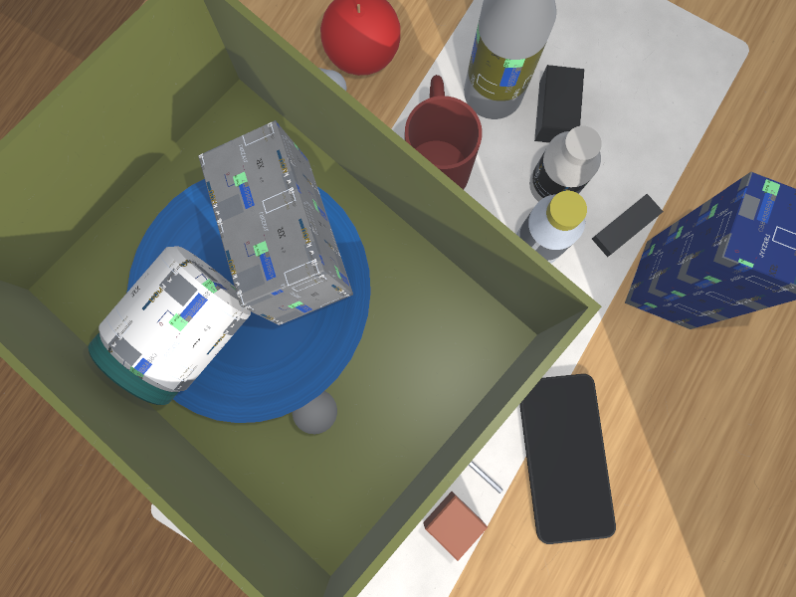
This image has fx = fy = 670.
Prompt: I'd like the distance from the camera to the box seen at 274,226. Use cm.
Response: 51.5cm.

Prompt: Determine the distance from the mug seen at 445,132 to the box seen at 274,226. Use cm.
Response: 21.4cm.

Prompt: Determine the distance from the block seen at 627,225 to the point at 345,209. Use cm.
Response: 27.0cm.

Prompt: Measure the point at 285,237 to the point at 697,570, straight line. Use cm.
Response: 46.6cm.

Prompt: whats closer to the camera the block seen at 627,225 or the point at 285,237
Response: The point at 285,237.

